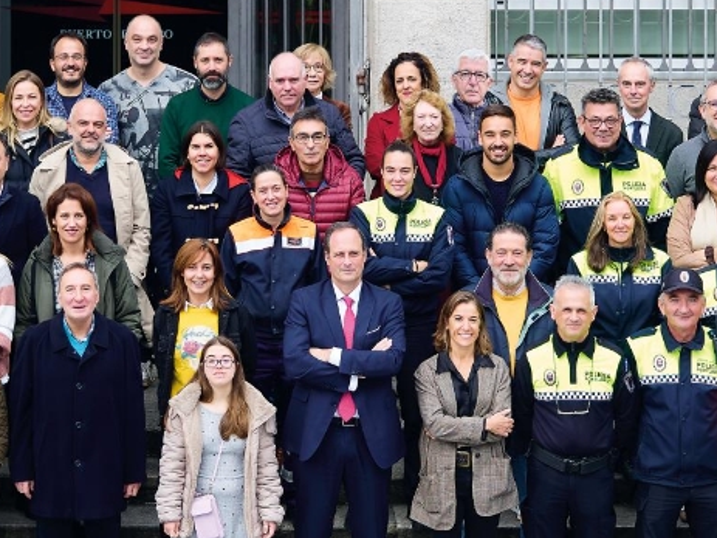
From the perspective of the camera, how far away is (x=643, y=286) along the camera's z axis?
10.8 meters

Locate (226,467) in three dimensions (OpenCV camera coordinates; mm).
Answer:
(-590, 888, 10184)

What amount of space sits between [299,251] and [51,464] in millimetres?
1632

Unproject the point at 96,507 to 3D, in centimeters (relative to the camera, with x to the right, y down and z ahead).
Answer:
(-118, 107, 1020)

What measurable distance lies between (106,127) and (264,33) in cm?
368

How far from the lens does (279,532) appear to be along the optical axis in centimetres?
1144

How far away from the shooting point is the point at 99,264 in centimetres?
1079

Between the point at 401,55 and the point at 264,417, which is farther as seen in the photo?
the point at 401,55

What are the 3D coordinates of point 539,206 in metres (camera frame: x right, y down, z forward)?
(0.90, -0.31, 11.38)

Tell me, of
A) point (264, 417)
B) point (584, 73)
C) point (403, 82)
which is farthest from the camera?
point (584, 73)

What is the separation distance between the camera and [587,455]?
10.3m

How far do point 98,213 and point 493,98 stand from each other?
2400 mm

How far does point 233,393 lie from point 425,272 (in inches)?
53.8

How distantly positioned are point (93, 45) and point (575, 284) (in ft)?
19.2

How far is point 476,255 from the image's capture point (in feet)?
37.4

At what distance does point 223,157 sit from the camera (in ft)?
38.0

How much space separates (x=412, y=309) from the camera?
1116cm

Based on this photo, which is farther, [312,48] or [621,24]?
[621,24]

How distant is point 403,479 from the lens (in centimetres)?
1178

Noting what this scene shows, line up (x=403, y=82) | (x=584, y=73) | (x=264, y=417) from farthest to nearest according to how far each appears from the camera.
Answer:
1. (x=584, y=73)
2. (x=403, y=82)
3. (x=264, y=417)

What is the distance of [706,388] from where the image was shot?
33.9 feet

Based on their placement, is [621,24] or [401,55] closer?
[401,55]

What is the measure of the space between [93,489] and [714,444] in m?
2.81
